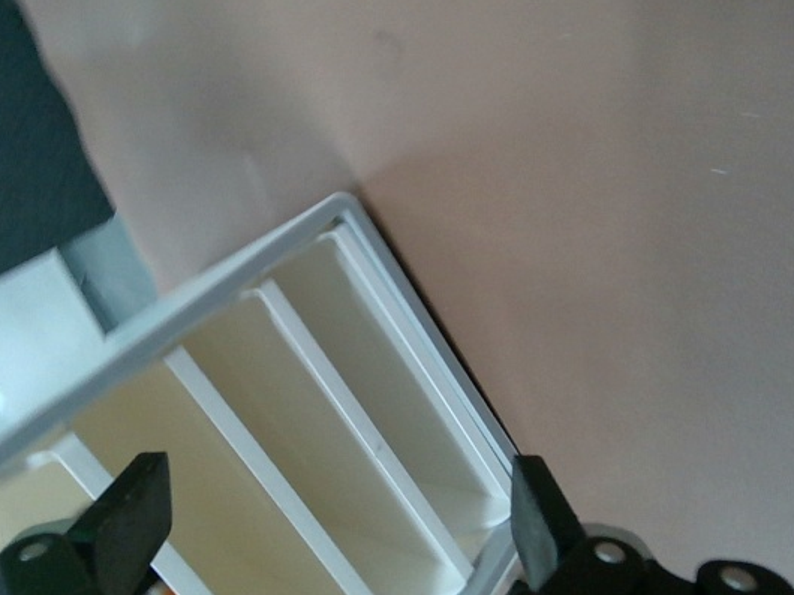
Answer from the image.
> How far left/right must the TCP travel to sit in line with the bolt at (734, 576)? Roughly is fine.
7 centimeters to the right
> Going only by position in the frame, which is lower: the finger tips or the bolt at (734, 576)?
the bolt at (734, 576)
